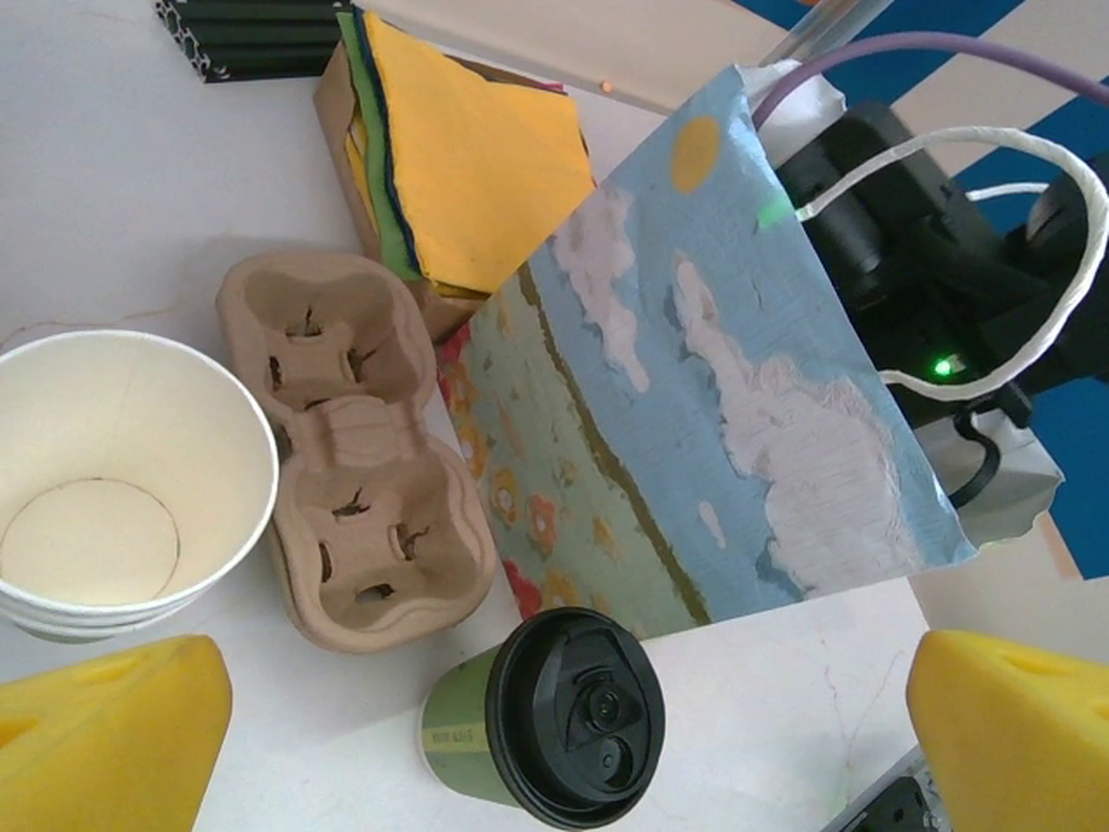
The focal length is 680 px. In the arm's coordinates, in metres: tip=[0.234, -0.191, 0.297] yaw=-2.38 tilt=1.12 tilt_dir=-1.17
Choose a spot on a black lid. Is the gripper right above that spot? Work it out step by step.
Black lid: at (564, 716)
Going straight down, the gripper lands at: (184, 779)
Offset right in the image ≈ 0.115 m
Offset up in the image ≈ 0.020 m
Image right, in the arm's axes = (cos(yaw), sin(yaw)) = (cos(-2.38), sin(-2.38)) = (-0.724, -0.690)
Image up, in the arm's axes = (-sin(yaw), cos(yaw)) = (0.690, -0.724)
Move = offset right · image right + offset up · image up = 0.115 · (-0.724, -0.690) + 0.020 · (0.690, -0.724) = (-0.069, -0.094) m
Goal = tip + move = (0.234, -0.191) + (-0.069, -0.094) = (0.165, -0.285) m
Length of the move = √((-0.069)² + (-0.094)²) = 0.117 m
Lined up (within 0.02 m)? 0.117 ≥ 0.02, so no
